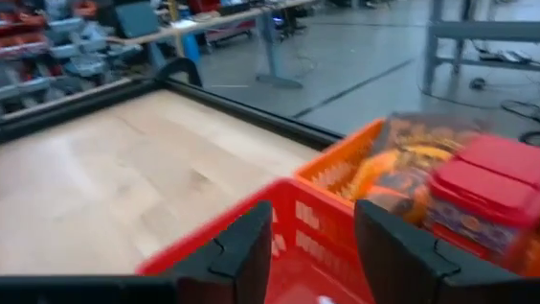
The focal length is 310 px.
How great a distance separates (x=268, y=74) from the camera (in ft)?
10.889

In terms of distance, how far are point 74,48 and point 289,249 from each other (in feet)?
6.821

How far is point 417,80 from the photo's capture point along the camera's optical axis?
274.1cm

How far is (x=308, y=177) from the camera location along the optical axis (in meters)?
0.223

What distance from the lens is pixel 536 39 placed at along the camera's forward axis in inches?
71.42

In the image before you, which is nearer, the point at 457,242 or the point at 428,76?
the point at 457,242

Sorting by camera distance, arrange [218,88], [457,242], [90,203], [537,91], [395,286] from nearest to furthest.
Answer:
[395,286] → [457,242] → [90,203] → [537,91] → [218,88]

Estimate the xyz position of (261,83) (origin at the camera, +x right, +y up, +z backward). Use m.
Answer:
(-0.081, 0.711, -3.265)

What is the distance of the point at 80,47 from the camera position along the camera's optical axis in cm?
184.6

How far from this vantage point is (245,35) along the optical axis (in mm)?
5377

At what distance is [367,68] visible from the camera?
3212 millimetres

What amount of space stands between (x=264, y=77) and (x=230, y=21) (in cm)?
100.1

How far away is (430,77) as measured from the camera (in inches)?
96.38

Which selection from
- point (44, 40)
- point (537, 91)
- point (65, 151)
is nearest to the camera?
point (65, 151)

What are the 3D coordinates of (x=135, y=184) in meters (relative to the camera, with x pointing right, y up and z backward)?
(-0.149, -0.036, -0.347)

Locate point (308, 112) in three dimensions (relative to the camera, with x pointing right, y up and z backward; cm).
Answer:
(31.4, 31.4, -248.4)

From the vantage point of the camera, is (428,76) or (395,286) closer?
(395,286)

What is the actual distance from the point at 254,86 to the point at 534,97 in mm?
2354

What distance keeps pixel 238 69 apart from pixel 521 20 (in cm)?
280.2

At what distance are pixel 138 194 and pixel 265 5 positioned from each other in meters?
2.582

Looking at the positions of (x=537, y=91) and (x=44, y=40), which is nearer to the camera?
(x=44, y=40)

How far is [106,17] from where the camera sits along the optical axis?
6.563ft

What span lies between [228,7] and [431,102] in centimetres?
172.3
